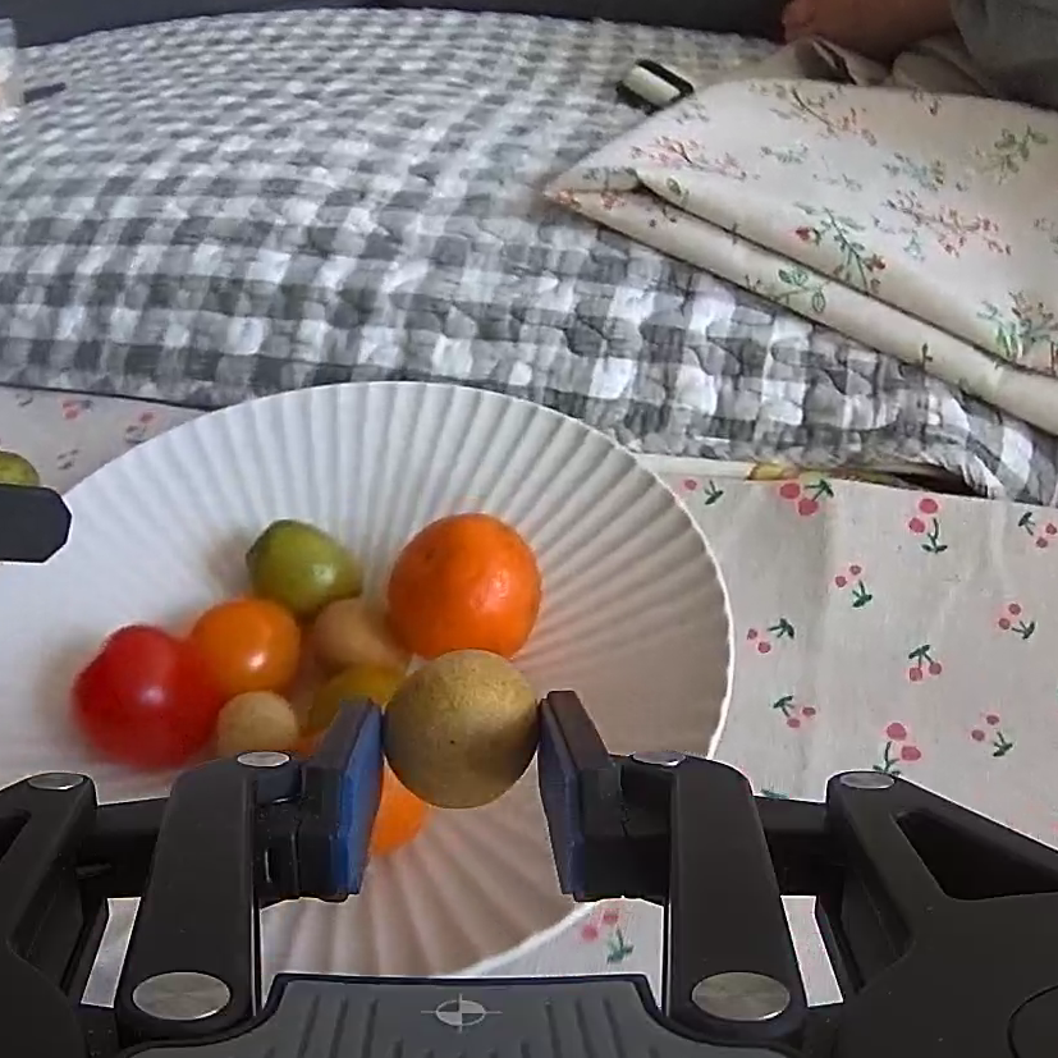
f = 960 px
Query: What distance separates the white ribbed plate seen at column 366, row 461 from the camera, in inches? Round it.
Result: 12 inches.
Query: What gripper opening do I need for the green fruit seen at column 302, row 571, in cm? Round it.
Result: 3 centimeters.
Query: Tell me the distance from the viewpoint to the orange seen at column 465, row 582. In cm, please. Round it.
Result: 25 centimeters.
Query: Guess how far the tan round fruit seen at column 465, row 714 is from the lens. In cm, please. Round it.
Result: 13 centimeters.
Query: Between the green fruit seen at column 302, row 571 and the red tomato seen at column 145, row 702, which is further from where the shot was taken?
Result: The green fruit.
